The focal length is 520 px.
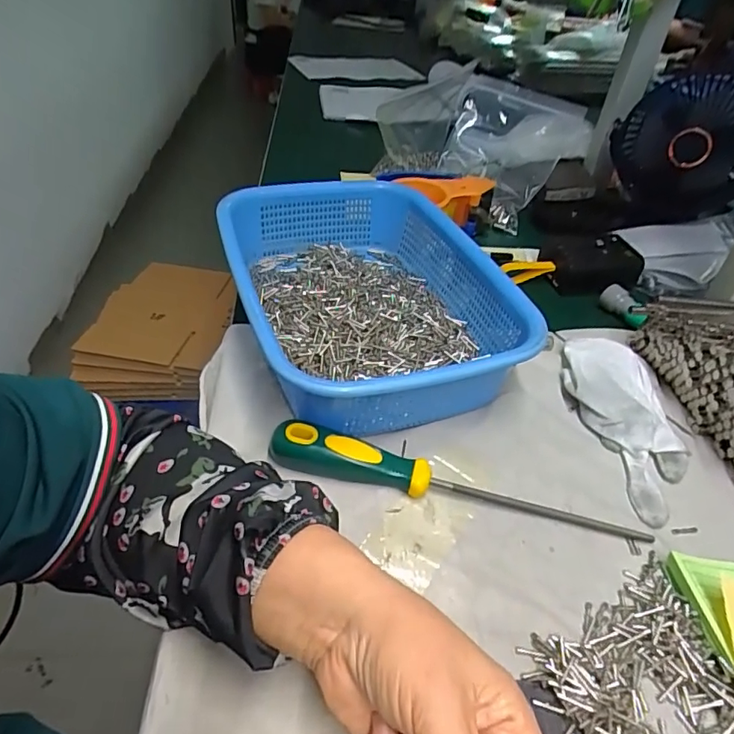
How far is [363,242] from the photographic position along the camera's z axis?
1.897 feet

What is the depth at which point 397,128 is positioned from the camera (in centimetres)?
85.4

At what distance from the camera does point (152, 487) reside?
266 mm

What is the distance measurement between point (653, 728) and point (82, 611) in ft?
1.784

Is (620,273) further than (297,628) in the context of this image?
Yes

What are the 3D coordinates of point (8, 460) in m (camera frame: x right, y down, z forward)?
(-0.160, 0.042, 0.232)

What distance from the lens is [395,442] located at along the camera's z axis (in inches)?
15.16

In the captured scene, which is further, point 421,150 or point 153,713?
point 421,150

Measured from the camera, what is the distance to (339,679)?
0.696 ft

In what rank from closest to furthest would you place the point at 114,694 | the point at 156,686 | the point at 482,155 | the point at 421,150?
the point at 156,686 < the point at 114,694 < the point at 482,155 < the point at 421,150

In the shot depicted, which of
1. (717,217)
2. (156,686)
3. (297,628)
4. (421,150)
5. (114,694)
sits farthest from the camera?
(421,150)

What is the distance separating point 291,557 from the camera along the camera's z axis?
0.780ft

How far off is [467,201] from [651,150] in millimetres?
229

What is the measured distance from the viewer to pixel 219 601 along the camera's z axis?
22.7 cm

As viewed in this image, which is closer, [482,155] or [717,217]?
[717,217]

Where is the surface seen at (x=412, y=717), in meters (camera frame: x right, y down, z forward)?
(0.016, 0.124, 0.184)

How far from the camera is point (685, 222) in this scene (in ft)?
2.005

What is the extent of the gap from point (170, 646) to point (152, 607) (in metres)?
0.022

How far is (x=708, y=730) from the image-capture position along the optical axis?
25.9 centimetres

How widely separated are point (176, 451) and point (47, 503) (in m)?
0.063

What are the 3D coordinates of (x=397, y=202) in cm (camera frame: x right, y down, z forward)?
(3.1, -16.7, 52.5)

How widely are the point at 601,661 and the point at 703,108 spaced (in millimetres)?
576

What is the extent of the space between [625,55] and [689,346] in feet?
1.243
